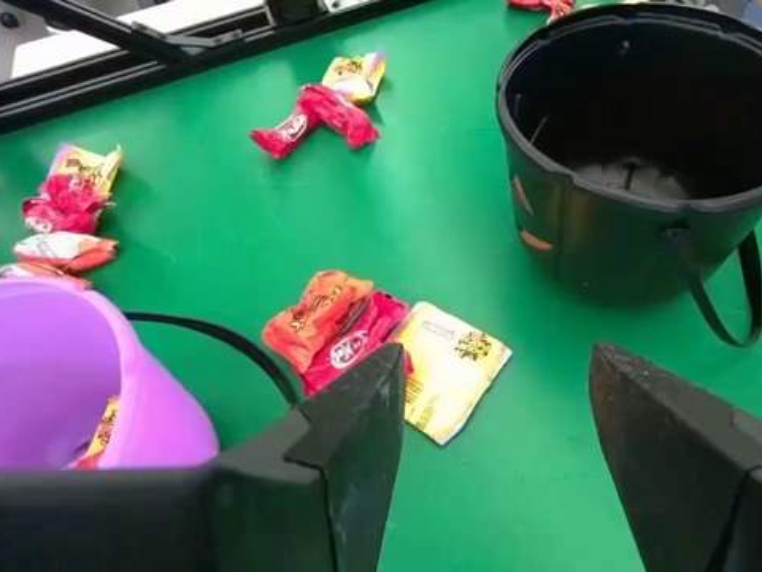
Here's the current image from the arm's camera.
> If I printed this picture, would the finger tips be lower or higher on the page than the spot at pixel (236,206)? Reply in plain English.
In the picture, the finger tips appear lower than the spot at pixel (236,206).
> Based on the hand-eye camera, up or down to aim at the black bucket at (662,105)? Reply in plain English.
The gripper should go up.
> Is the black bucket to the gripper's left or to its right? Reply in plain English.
right
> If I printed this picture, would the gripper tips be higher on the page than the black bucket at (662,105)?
No.
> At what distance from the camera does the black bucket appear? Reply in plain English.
Estimated at 14.6 in.
